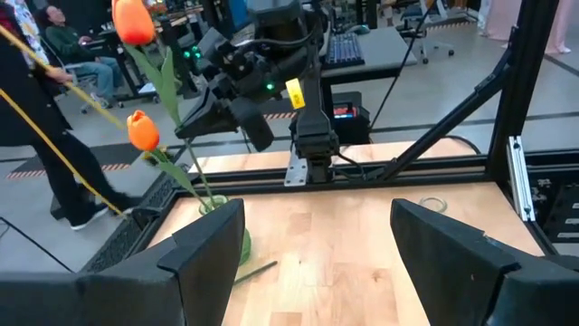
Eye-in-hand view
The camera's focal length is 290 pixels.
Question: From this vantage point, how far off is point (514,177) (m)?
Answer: Depth: 0.526 m.

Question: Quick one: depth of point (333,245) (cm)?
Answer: About 53.8 cm from the camera.

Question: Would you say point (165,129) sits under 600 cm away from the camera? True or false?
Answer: True

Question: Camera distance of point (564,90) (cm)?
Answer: Maybe 243.9 cm.

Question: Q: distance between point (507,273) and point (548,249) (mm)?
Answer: 543 mm

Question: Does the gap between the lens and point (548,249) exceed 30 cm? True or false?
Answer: True

